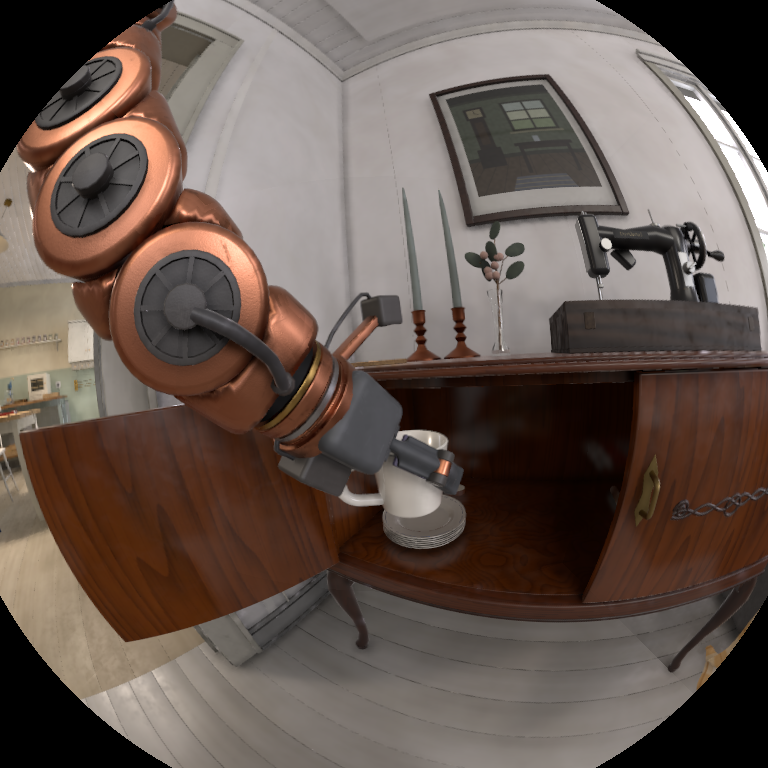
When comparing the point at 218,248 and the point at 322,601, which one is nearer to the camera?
the point at 218,248

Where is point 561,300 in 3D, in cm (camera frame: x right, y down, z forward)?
(50.6, -23.8, 61.0)

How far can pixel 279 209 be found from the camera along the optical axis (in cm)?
63.4

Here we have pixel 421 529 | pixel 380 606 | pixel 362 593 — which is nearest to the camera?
pixel 421 529

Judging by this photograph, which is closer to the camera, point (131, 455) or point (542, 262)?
point (131, 455)

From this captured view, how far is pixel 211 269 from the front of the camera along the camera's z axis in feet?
0.246

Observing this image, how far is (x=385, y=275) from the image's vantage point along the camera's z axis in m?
0.872

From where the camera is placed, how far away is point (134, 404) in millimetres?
326

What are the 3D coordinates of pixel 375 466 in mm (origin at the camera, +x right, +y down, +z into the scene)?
(-5, 49, 153)

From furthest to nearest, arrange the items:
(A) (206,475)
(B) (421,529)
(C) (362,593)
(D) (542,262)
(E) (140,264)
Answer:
(C) (362,593), (D) (542,262), (B) (421,529), (A) (206,475), (E) (140,264)

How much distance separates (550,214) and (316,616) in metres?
1.454

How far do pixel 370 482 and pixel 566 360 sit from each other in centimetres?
49.6

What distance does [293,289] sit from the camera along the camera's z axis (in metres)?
0.709

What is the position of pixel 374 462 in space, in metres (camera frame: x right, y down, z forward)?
(-0.006, 0.046, 0.152)

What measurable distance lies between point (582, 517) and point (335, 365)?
62.8 cm

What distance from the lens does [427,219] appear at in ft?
2.520

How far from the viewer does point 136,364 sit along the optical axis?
0.065 meters

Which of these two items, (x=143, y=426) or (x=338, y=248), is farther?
(x=338, y=248)

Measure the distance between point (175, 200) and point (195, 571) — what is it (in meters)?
0.422

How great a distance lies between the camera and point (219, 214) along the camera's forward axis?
0.266 feet

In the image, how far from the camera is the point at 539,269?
62.7 cm

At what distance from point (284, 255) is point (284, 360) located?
710 millimetres

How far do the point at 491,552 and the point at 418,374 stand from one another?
387mm
